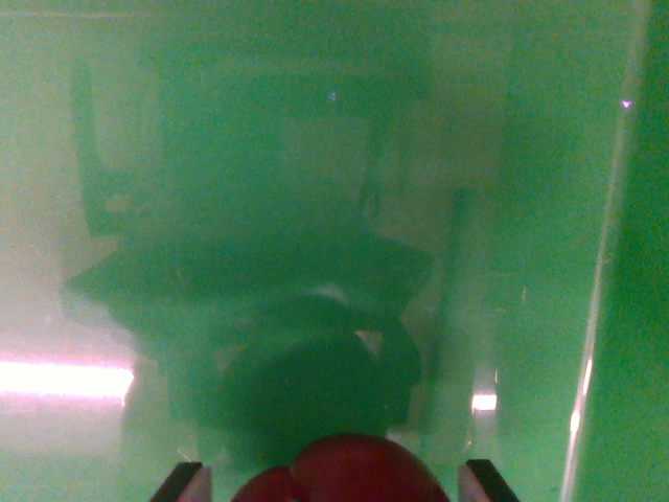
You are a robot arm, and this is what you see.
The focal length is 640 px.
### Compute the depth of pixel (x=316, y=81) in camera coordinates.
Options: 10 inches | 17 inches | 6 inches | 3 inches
6 inches

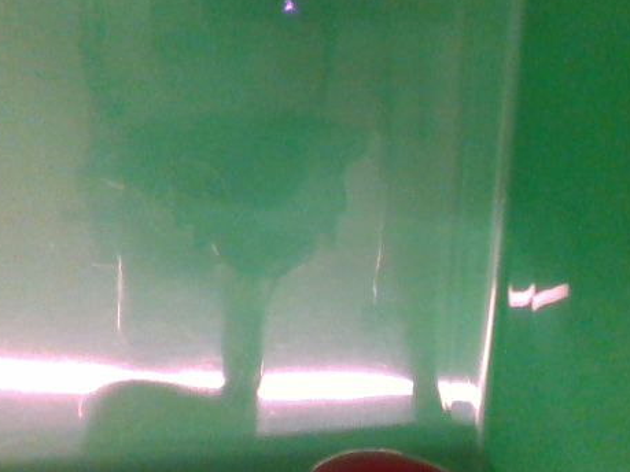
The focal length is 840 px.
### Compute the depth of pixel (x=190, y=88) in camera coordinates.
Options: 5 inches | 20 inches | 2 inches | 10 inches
10 inches

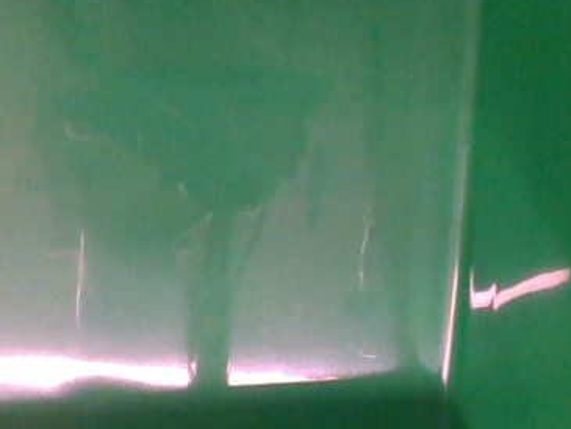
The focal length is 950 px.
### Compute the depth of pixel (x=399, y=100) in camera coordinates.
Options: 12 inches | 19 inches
12 inches

